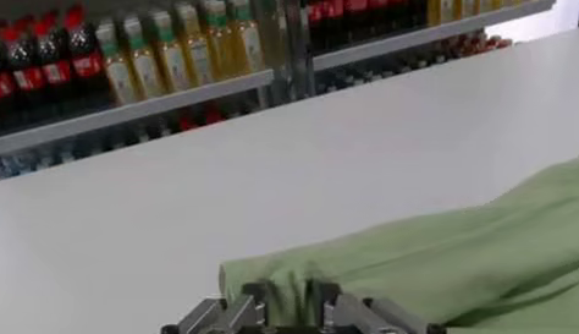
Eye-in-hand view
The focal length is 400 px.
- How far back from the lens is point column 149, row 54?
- 1049 millimetres.
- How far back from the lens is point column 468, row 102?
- 555 millimetres.
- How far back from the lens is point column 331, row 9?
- 1178 millimetres.
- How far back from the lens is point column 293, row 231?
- 358 millimetres.
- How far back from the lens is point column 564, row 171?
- 346 millimetres.
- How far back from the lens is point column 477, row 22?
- 1325 millimetres.
